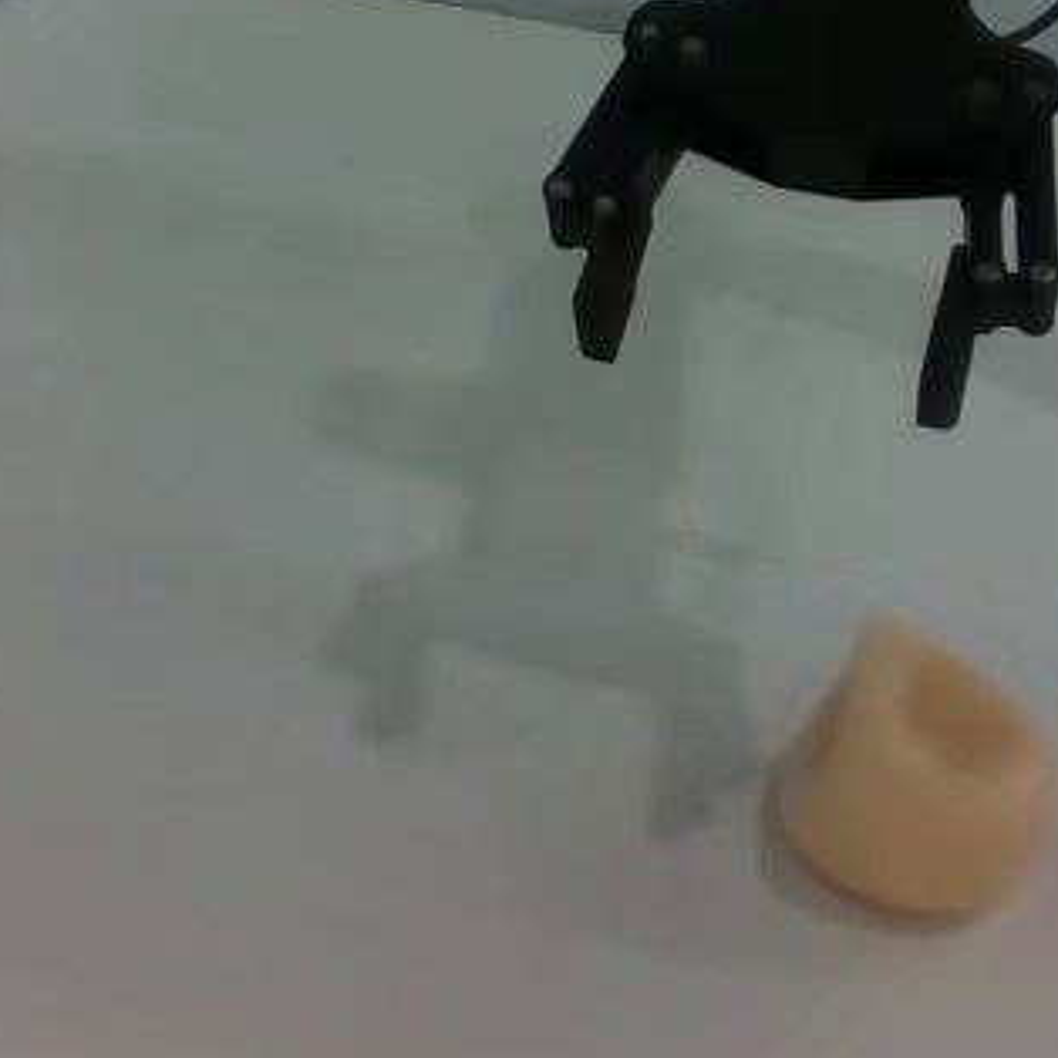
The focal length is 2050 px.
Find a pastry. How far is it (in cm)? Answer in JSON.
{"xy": [918, 773], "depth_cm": 41.6}
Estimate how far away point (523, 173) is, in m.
0.789
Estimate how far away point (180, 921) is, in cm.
40.8
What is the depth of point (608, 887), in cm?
43.2
